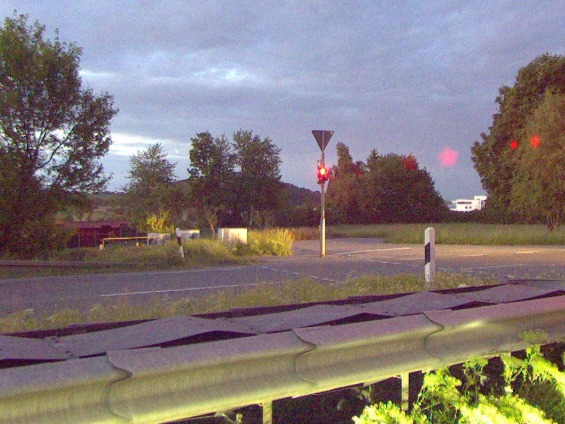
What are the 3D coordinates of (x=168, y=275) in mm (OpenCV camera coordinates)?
(-2746, 1461, 13612)

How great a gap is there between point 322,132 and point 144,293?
11.9 metres

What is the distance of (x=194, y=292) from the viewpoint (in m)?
10.5

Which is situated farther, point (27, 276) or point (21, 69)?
point (21, 69)

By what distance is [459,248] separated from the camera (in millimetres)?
24167

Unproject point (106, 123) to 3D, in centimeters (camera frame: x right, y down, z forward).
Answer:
(-557, -266, 1767)

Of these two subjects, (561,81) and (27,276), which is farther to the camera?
(561,81)

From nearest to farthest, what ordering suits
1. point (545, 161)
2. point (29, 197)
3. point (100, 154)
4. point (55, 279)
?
point (55, 279) < point (29, 197) < point (100, 154) < point (545, 161)

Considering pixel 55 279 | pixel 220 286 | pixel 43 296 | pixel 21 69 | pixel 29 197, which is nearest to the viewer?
pixel 43 296

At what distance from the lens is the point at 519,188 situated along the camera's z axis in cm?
3582

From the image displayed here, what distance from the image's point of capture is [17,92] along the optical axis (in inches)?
578

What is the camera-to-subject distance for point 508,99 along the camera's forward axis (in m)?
42.0

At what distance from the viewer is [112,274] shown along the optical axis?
14.0 metres

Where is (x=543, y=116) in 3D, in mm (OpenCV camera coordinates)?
(15309, -5412, 34575)

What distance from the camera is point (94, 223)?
62176mm

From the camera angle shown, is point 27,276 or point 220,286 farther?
point 27,276

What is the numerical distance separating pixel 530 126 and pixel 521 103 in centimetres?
711

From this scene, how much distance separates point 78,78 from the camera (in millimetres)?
15819

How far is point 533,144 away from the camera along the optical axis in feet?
112

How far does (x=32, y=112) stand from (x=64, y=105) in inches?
36.3

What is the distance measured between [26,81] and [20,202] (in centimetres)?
362

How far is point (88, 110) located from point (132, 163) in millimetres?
58593

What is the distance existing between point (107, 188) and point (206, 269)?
557 centimetres
